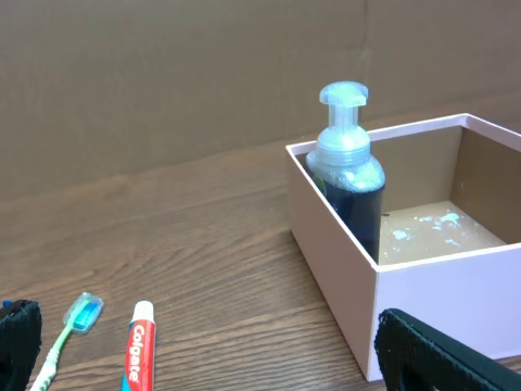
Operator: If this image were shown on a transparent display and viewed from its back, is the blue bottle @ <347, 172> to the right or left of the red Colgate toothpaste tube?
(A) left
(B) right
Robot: A
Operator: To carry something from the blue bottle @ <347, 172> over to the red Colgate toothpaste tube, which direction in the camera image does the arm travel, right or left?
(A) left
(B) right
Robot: A
